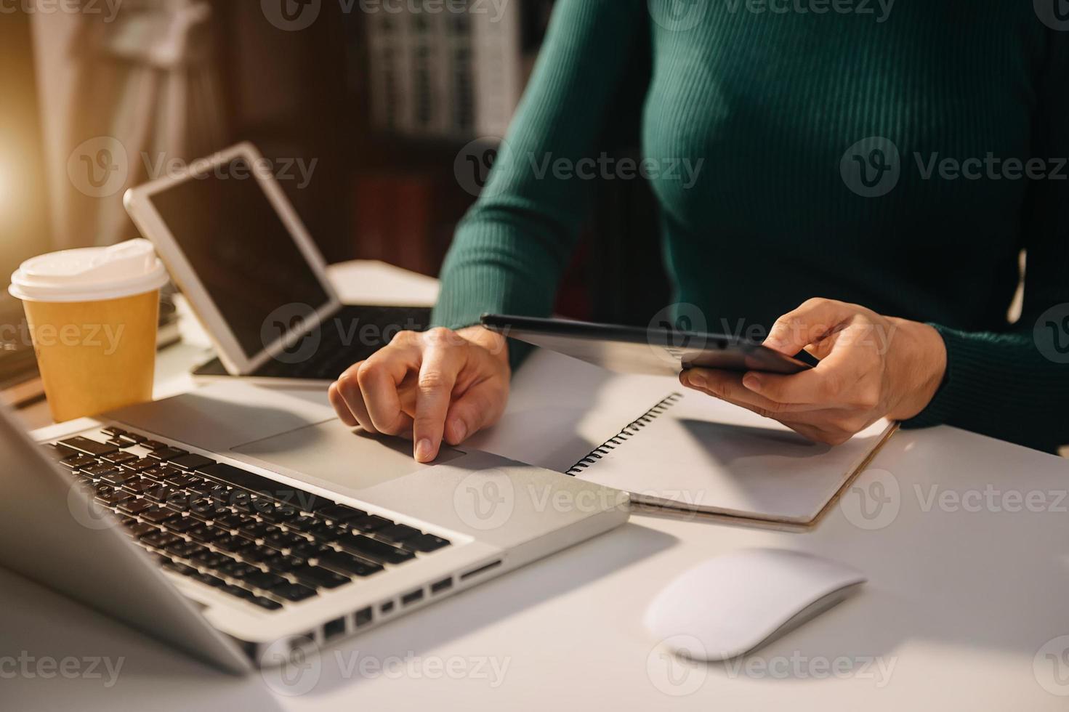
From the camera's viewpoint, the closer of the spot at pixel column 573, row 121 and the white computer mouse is the white computer mouse.
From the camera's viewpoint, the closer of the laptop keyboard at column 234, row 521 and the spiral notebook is the laptop keyboard.
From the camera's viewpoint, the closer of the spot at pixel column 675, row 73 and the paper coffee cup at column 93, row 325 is the paper coffee cup at column 93, row 325.
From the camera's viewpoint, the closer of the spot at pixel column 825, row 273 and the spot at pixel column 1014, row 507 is the spot at pixel column 1014, row 507.
